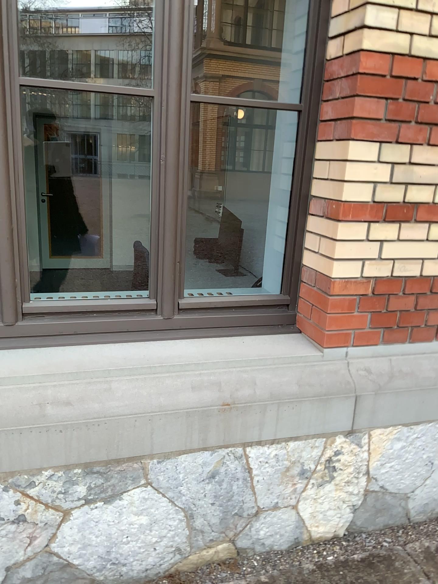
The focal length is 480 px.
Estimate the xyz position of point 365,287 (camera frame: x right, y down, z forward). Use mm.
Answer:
(564, 7, 1853)

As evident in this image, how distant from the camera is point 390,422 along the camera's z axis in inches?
76.3

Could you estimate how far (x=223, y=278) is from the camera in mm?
3770

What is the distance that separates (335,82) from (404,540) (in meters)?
1.87

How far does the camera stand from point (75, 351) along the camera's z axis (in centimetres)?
167

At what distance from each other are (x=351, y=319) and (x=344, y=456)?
0.55 metres

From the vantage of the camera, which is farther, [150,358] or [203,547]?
[203,547]

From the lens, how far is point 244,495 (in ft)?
6.04

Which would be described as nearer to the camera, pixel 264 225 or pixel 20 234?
pixel 20 234

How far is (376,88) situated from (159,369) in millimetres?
1230

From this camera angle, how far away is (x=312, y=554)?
6.42ft

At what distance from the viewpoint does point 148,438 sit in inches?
64.7

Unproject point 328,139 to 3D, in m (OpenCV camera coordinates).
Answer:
(0.41, -0.54, 1.78)

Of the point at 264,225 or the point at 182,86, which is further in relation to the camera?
the point at 264,225

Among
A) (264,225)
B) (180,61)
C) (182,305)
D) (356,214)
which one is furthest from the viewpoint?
(264,225)

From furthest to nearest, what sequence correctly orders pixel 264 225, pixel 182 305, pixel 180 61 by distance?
pixel 264 225, pixel 182 305, pixel 180 61

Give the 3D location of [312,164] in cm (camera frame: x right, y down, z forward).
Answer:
(36, -46, 183)

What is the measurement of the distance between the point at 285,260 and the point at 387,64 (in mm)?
822

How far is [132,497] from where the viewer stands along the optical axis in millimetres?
1694

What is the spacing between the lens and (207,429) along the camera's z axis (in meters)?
1.70

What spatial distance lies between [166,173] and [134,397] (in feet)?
2.64

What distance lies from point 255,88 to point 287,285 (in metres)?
2.42

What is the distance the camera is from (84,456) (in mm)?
1598
